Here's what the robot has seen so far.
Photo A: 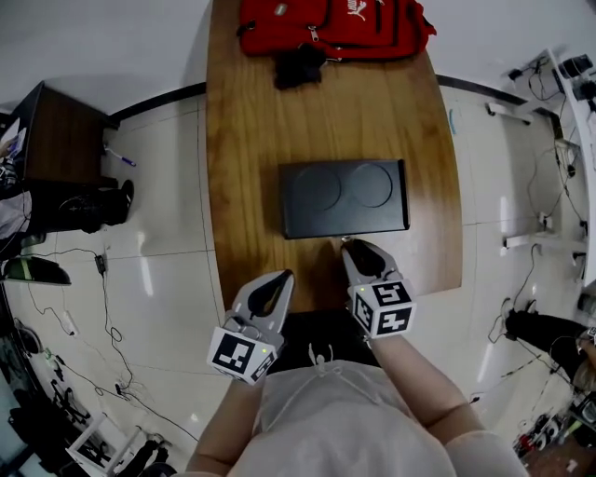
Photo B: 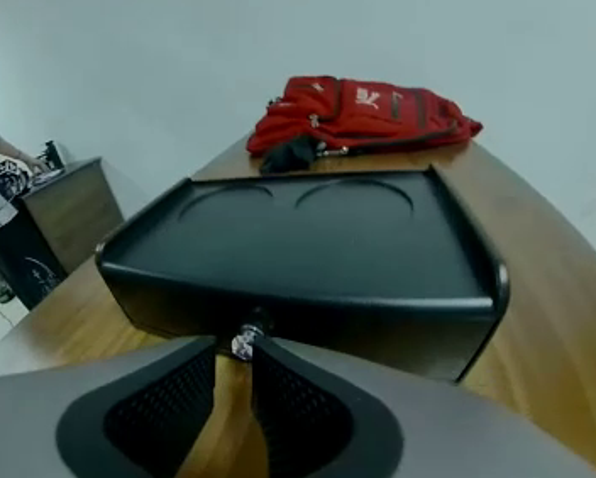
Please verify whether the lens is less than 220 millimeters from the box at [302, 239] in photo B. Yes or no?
yes

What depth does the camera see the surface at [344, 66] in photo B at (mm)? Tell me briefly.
681 millimeters, roughly.

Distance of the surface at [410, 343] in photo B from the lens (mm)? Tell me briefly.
Estimated at 121 millimeters.

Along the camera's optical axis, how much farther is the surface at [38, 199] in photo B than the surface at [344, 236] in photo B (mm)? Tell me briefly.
About 559 millimeters.

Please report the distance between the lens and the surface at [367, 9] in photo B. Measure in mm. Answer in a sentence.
It's about 572 millimeters away.

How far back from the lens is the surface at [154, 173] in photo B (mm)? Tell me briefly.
Looks like 1007 millimeters.

